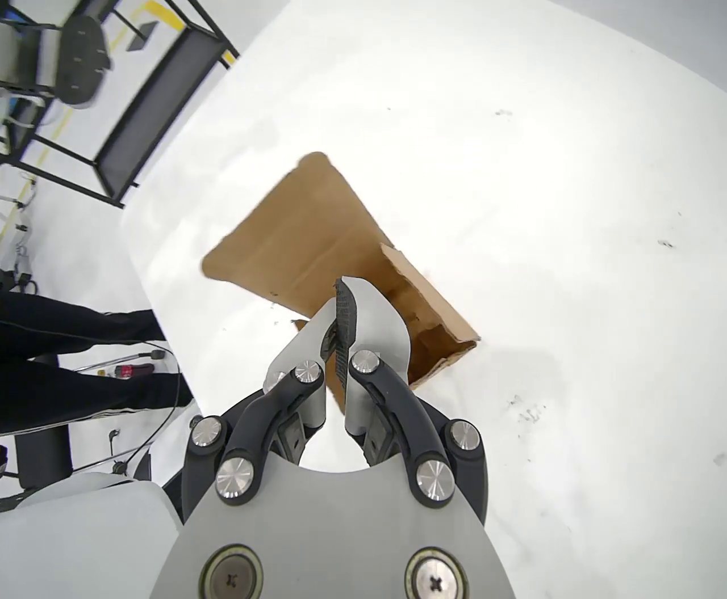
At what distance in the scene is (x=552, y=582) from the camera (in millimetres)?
181

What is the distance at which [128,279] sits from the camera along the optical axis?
4.807 ft

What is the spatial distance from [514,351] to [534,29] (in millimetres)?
317

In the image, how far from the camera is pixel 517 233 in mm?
224

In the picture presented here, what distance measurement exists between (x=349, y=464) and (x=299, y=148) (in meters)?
0.358

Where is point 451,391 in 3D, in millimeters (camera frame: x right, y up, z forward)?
(98, -79, 231)

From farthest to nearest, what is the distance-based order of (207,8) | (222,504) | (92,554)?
1. (207,8)
2. (92,554)
3. (222,504)

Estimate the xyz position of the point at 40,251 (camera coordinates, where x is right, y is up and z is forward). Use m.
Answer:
(-2.154, 0.379, 1.940)

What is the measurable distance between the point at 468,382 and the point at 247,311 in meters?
0.251

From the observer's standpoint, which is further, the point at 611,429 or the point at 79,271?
the point at 79,271

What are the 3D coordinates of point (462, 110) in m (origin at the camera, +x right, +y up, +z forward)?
(0.125, 0.190, 0.255)

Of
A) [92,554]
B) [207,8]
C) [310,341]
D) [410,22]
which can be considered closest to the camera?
[310,341]

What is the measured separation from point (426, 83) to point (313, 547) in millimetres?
371

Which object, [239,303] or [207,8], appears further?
[207,8]

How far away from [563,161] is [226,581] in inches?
12.65

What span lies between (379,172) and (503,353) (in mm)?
214

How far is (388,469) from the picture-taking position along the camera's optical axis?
6.3 centimetres

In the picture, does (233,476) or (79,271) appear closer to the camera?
(233,476)

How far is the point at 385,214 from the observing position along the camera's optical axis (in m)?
0.277

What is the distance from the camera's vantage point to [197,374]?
35.3 cm

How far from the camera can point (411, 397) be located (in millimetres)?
75

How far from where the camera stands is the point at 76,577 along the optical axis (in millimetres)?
235

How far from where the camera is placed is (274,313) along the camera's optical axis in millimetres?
317
